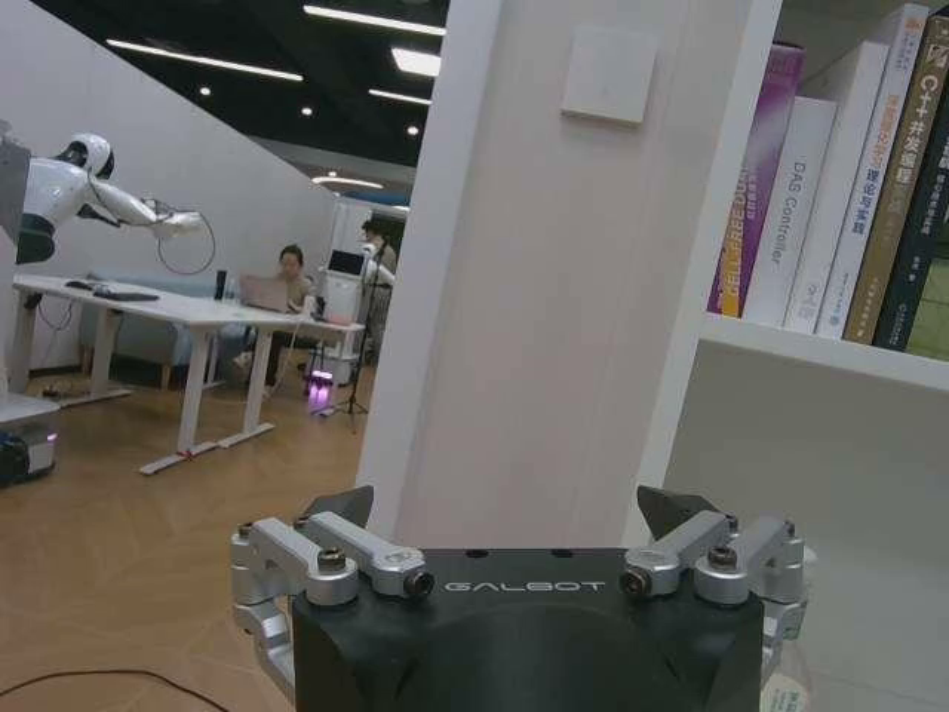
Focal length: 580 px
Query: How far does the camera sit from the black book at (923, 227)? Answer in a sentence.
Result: The depth is 41.1 cm.
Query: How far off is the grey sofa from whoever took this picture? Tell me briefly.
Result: 386.6 cm, roughly.
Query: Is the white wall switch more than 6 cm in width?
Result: yes
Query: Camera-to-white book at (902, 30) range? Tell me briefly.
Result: Roughly 40.2 cm from the viewpoint.
